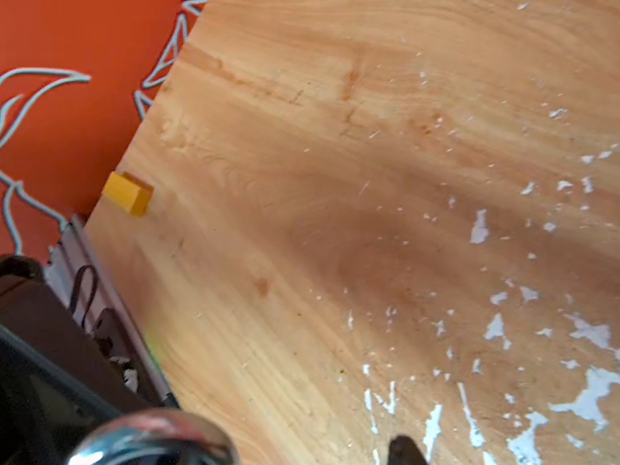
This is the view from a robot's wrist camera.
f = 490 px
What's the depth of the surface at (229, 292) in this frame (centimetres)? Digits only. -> 41.1
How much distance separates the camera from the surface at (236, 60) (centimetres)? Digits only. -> 51.9
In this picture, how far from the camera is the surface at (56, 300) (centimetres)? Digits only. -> 15.4
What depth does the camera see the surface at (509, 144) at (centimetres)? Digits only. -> 28.7
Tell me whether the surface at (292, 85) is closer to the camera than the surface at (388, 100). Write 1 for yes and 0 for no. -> 0
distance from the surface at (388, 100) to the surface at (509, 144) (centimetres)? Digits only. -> 10.4
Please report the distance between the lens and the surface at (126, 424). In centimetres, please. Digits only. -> 10.0
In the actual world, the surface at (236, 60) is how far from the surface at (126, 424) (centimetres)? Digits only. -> 47.2
